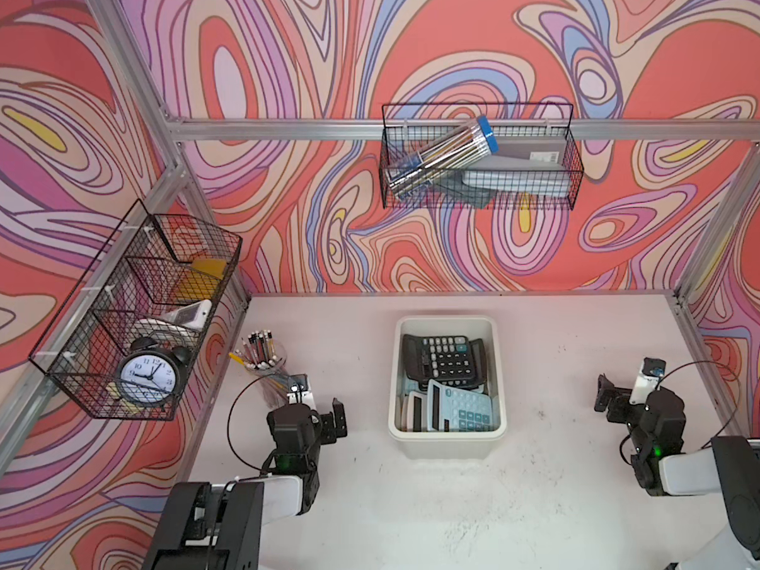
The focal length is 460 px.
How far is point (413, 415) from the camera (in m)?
0.900
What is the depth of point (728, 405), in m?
1.065
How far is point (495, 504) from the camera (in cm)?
88.0
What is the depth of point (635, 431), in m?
0.815
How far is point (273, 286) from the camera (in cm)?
123.8
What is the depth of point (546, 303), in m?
1.214
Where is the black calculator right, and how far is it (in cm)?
(457, 359), 97.1 cm
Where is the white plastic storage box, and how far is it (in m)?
(472, 444), 0.813 m
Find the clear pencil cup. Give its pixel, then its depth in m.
(256, 350), 0.937 m
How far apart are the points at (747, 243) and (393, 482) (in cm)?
93.2
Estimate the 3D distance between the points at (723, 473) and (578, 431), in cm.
45.7
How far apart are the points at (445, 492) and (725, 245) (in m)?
0.871
